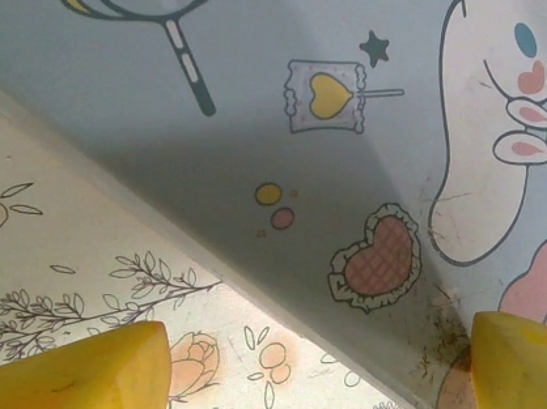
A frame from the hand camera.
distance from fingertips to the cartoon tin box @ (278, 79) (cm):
5.0
